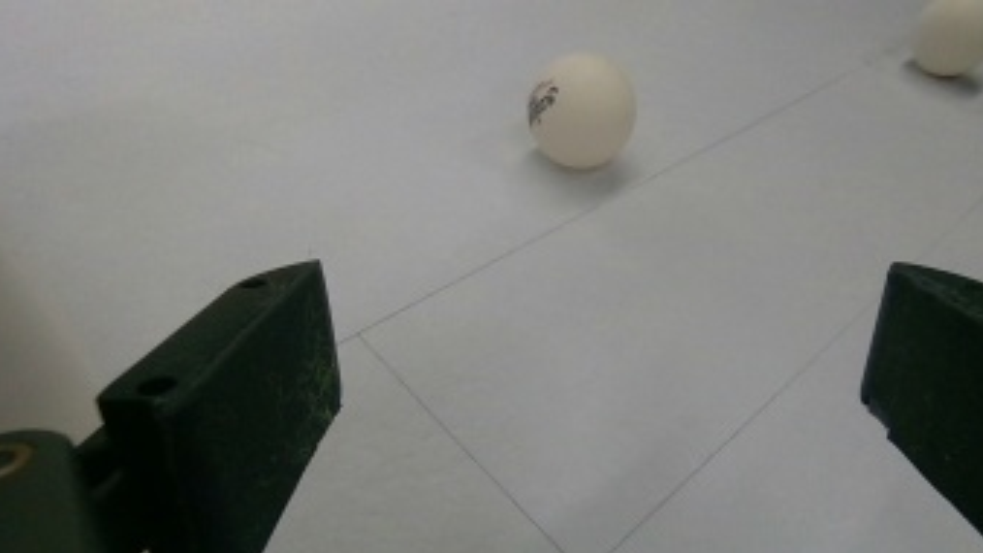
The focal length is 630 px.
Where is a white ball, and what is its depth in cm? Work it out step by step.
Position in the image: (580, 106)
Endpoints: (543, 72), (621, 150)
Size in pixels = sqrt((621 - 543)^2 + (150 - 72)^2) = 110 px
Real size ≈ 3.8 cm
Depth = focal length * real size / size in pixels = 630 * 3.8 / 110 = 21.8 cm
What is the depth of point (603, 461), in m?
0.157
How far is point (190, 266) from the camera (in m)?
0.187
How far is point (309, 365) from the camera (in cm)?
9.0
